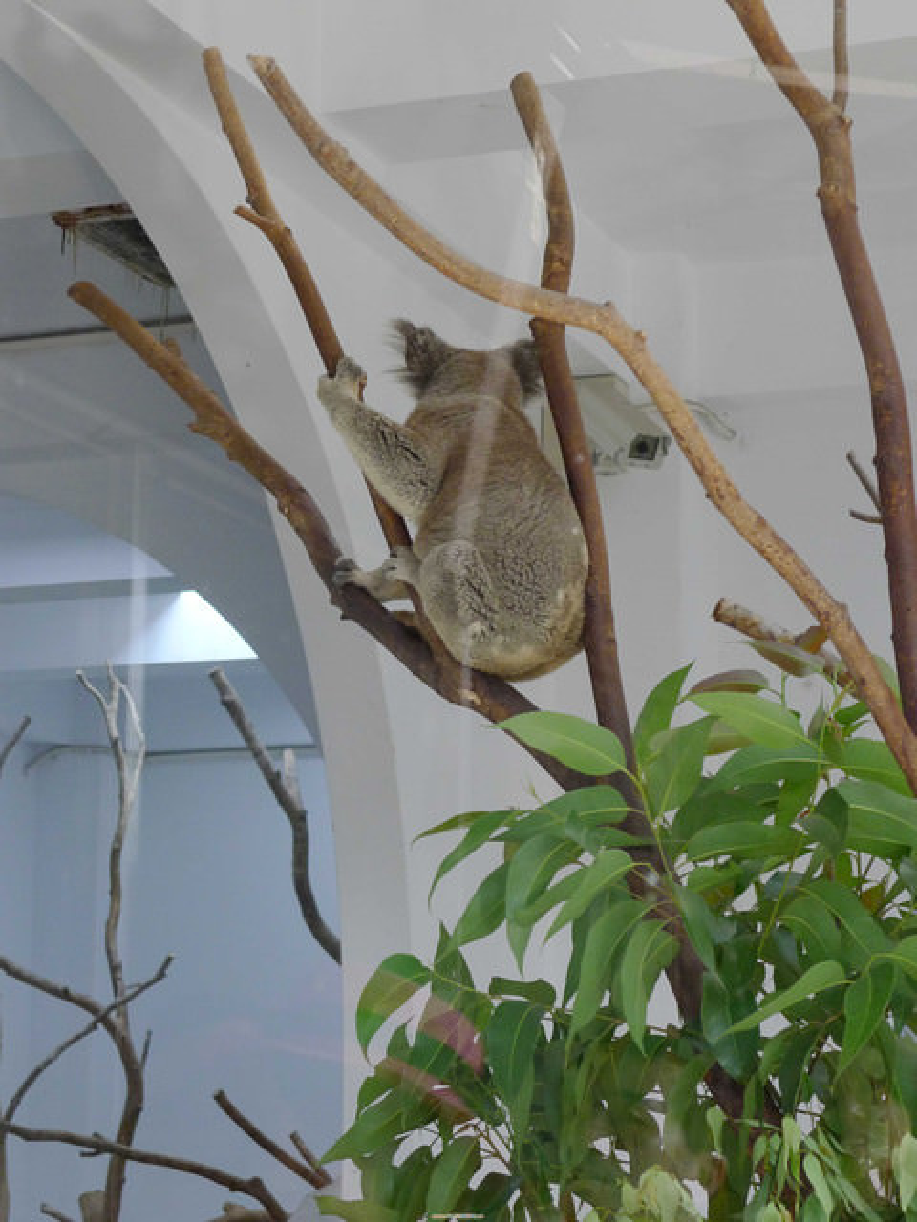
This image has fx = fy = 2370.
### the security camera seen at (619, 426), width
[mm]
about 108 millimeters

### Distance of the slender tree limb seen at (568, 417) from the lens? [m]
about 3.870 meters

